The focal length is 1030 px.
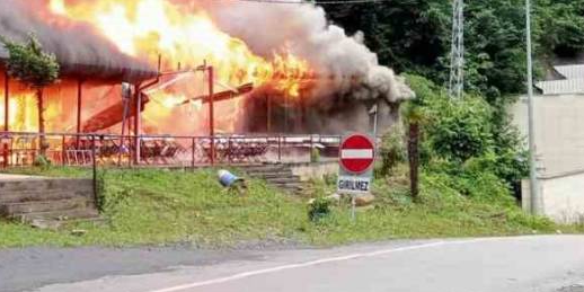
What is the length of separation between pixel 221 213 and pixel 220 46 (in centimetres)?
1462

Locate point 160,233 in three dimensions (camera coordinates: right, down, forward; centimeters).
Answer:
(-264, 178, 2069)

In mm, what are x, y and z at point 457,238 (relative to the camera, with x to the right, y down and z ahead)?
(3728, 2115, 24792)

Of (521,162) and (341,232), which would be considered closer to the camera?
(341,232)

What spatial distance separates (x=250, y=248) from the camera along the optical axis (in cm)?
1922

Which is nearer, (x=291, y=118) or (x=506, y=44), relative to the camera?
(x=291, y=118)

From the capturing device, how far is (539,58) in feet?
189

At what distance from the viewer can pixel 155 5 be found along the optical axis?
37.4m

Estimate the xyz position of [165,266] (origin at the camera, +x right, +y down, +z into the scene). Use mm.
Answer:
(-1866, 1783, 15180)

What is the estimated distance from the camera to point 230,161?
3152 cm

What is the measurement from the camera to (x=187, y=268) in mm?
15009

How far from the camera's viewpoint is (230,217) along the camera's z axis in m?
23.9

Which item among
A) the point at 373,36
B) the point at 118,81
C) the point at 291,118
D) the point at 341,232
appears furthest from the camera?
the point at 373,36

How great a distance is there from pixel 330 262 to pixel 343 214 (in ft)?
32.7

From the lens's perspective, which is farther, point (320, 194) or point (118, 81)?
point (118, 81)

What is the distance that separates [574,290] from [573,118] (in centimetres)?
3209

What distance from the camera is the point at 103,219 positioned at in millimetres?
21249

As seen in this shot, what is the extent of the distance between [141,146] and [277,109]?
1123 centimetres

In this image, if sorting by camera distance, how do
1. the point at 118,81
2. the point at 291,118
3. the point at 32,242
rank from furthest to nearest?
the point at 291,118 > the point at 118,81 > the point at 32,242

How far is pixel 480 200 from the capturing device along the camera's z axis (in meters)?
38.0

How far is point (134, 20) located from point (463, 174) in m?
13.5

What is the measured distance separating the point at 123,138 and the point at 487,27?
93.7ft

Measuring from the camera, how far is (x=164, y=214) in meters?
22.9
